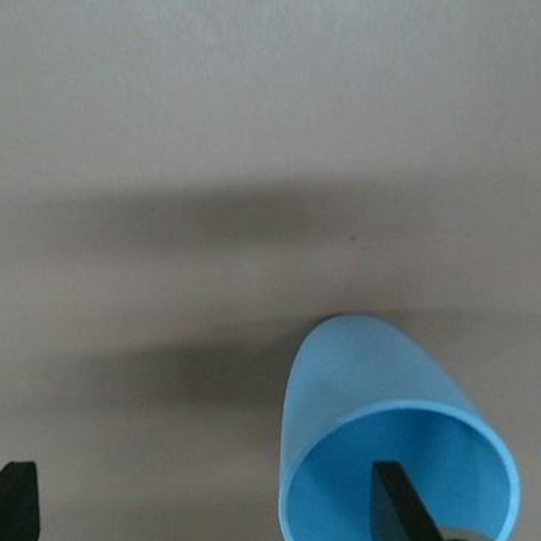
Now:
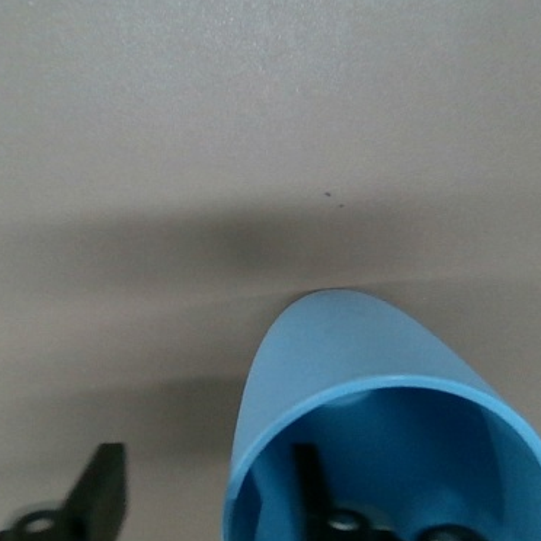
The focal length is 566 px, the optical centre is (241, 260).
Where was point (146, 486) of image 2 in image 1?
[192, 462]
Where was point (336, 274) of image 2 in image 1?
[357, 298]
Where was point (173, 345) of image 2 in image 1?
[222, 350]
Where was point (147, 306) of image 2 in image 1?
[203, 319]
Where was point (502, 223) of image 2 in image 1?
[491, 263]
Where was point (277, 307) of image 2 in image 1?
[307, 323]
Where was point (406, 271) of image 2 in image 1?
[413, 298]
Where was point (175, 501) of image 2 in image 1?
[215, 474]
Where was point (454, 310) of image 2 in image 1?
[450, 330]
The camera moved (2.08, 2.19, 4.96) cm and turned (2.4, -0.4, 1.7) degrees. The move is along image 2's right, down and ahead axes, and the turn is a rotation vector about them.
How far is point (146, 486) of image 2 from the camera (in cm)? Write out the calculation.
Same point in image 1: (192, 462)
Lens distortion: small
Without the rotation = (192, 462) rotated by (-2.4, 0.4, -1.7) degrees = (202, 490)
Parallax in x = 202 − 146 = 56 px
Pixels from centre = 202 − 241 = -39 px
Depth = (focal length × move right − pixels from centre × move ahead) / parallax = (566 × 2.08 − (-39) × 4.96) / 56 = (1177.28 − (-193.44)) / 56 = 1370.72 / 56 = 24.5 cm
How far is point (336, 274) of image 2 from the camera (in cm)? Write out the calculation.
Same point in image 1: (357, 298)
Lens distortion: small
Without the rotation = (357, 298) rotated by (-2.4, 0.4, -1.7) degrees = (363, 318)
Parallax in y = 318 − 274 = 44 px
Pixels from centre = 318 − 260 = 58 px
Depth = (focal length × move down − pixels from centre × move ahead) / parallax = (566 × 2.19 − 58 × 4.96) / 44 = (1239.54 − 287.68) / 44 = 951.86 / 44 = 21.6 cm
